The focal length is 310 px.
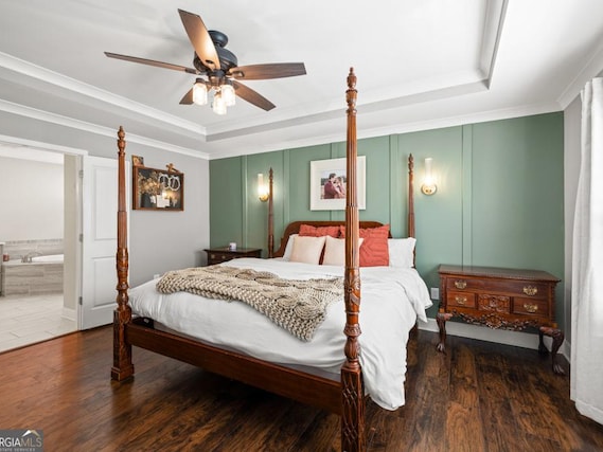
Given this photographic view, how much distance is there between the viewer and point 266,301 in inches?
71.6

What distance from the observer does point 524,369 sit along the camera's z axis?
245 centimetres

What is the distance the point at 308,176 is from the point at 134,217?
7.92 feet

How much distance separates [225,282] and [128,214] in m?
2.63

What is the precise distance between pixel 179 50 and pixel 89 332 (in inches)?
124

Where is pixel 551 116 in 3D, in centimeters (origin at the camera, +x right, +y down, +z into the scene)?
(242, -106, 286)

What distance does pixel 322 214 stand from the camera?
13.6 feet

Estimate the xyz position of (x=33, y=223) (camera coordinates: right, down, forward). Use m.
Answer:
(-5.16, -0.04, 6.16)

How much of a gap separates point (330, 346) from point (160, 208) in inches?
147

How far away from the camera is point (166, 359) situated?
9.09 feet

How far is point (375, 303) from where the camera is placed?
1853 mm

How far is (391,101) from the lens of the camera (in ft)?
9.90

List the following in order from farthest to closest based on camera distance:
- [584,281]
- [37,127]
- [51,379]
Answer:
[37,127], [51,379], [584,281]

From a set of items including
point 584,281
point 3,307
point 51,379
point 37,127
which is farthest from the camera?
point 3,307

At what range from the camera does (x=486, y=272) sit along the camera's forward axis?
9.04ft

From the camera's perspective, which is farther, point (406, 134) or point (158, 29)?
point (406, 134)

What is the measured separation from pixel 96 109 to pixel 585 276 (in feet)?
14.2

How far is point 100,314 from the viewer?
3.77 m

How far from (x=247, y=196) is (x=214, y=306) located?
303cm

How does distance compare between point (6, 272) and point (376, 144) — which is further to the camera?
point (6, 272)

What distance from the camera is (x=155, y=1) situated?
1.87 m

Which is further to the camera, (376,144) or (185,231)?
(185,231)

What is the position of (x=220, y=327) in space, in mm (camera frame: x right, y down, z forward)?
(-494, 630, 1924)
